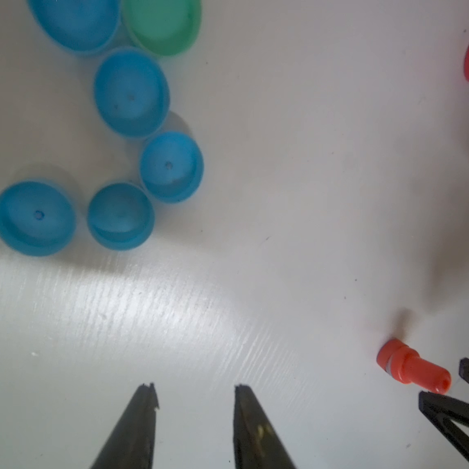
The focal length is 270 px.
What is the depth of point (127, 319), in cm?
13.2
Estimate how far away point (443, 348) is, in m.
0.254
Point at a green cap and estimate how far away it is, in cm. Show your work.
Position in the image: (165, 25)
Endpoints: (127, 28), (199, 28)
Size in pixels = 199 - 127 = 72 px
Real size ~ 2.5 cm
Distance = focal length * real size / size in pixels = 270 * 2.5 / 72 = 9.4 cm
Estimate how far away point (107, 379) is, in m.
0.141
